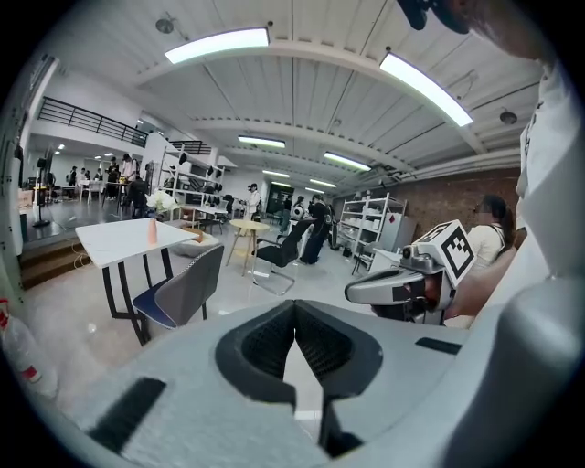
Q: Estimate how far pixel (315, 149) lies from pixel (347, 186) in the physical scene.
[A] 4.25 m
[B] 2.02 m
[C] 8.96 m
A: B
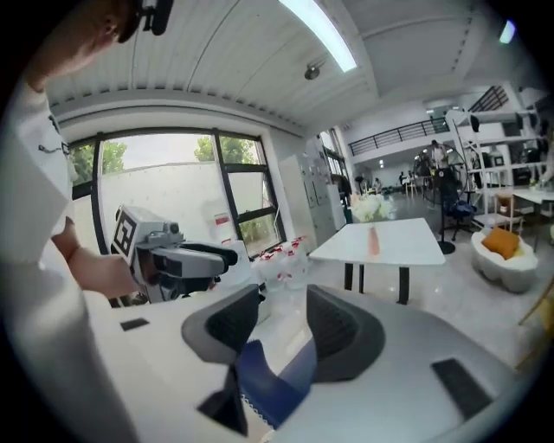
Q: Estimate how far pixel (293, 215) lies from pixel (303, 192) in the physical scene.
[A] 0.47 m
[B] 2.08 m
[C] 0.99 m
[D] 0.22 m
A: A
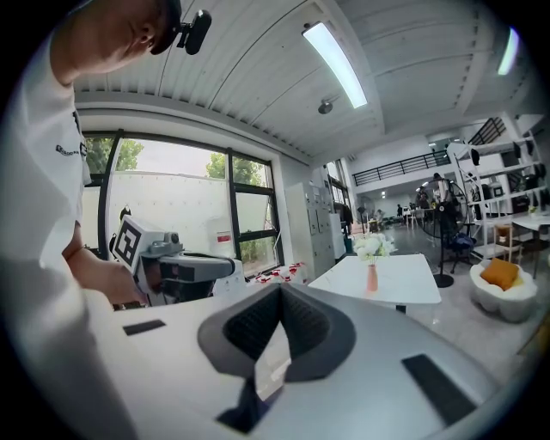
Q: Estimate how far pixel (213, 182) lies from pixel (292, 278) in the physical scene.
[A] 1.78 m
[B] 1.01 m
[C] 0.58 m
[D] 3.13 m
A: A
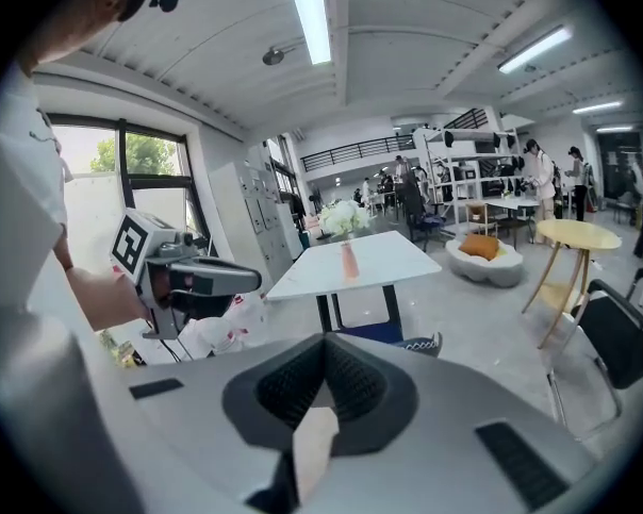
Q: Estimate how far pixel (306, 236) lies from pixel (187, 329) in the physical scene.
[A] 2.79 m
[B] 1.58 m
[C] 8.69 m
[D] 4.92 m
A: A
